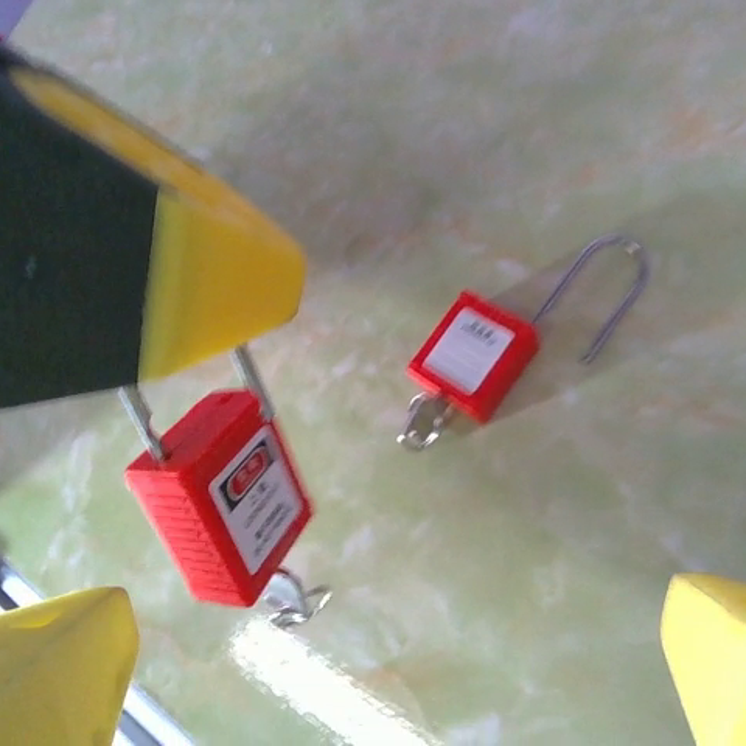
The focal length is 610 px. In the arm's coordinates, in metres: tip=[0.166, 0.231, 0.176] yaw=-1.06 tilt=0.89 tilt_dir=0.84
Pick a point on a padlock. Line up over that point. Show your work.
Padlock: pixel (218, 488)
Where the gripper would land: (554, 614)
Error right in the picture: about -0.056 m
Error up in the picture: about 0.029 m
Picture right, in the arm's axes = (cos(yaw), sin(yaw)) = (cos(-1.06), sin(-1.06)) = (0.489, -0.872)
Picture up, in the arm's axes = (-sin(yaw), cos(yaw)) = (0.872, 0.489)
Move = error right * picture right + error up * picture up = -0.056 * (0.489, -0.872) + 0.029 * (0.872, 0.489) = (-0.002, 0.063) m
New position = tip + move = (0.166, 0.231) + (-0.002, 0.063) = (0.164, 0.294) m
Distance to move = sqrt((-0.002)^2 + 0.063^2) = 0.063 m
Lined up to begin with (within 0.02 m)? 0.063 >= 0.02, so no
